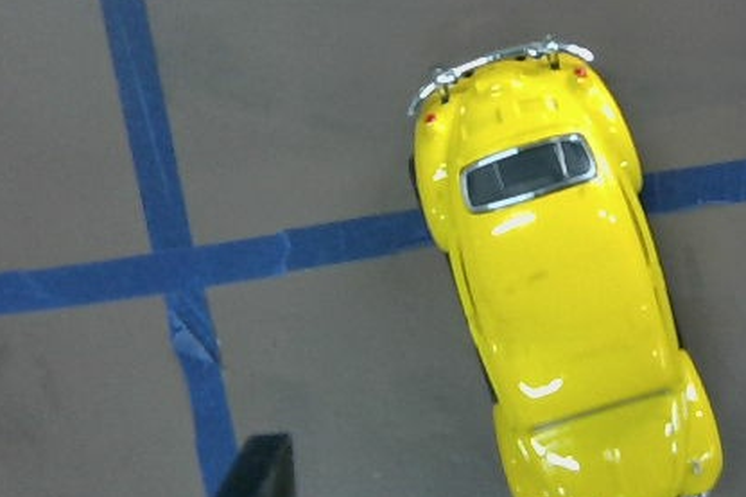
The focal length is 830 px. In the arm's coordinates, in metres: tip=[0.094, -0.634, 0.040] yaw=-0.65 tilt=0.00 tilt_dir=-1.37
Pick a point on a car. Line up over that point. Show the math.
Car: at (522, 165)
Spot straight below the gripper: (542, 442)
Error right in the image ≈ -0.003 m
Error up in the image ≈ 0.055 m
Image right, in the arm's axes = (cos(yaw), sin(yaw)) = (cos(-0.65), sin(-0.65)) = (0.796, -0.605)
Image up, in the arm's axes = (-sin(yaw), cos(yaw)) = (0.605, 0.796)
Move = error right × image right + error up × image up = -0.003 × (0.796, -0.605) + 0.055 × (0.605, 0.796) = (0.031, 0.046) m
Goal = tip + move = (0.094, -0.634) + (0.031, 0.046) = (0.125, -0.588) m
Distance to move = √(0.031² + 0.046²) = 0.055 m
Lined up to begin with (within 0.02 m)? 0.055 ≥ 0.02, so no
